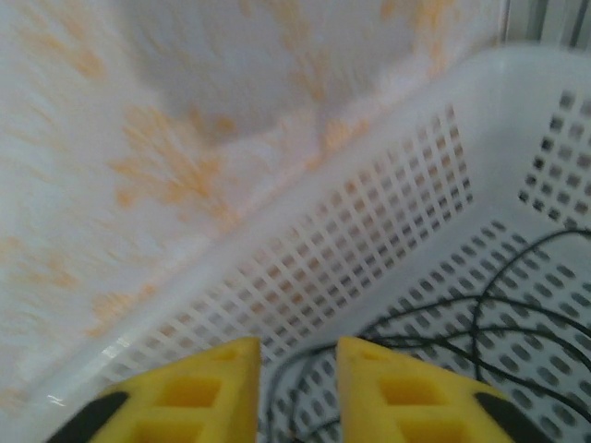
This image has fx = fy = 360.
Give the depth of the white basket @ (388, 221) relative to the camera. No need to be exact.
233 millimeters

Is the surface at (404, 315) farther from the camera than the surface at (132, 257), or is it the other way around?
the surface at (404, 315)

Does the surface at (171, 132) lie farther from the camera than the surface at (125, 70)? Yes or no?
yes

